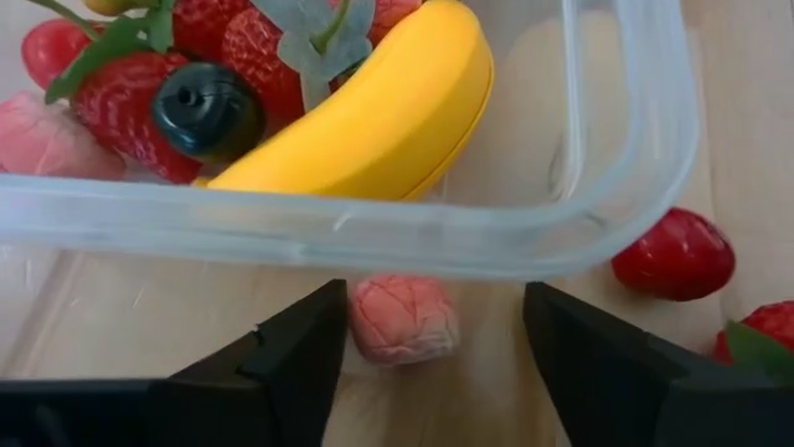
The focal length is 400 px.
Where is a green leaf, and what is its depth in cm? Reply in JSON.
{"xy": [119, 42], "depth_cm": 10.8}
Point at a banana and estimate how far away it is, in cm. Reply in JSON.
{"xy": [370, 148], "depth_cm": 9.7}
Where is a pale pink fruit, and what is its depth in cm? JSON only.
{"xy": [51, 148], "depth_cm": 10.4}
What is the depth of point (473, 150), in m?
0.136
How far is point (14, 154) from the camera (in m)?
0.104
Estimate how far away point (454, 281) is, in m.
0.120
